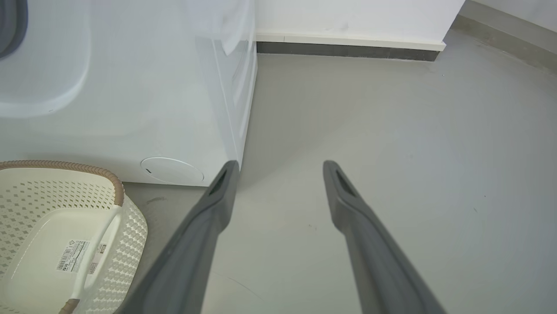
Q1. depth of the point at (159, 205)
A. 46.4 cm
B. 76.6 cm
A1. A

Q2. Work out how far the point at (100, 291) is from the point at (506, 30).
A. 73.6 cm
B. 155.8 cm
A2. B

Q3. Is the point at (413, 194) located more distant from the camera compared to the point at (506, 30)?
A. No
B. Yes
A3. A

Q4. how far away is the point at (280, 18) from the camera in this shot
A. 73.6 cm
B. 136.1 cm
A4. A

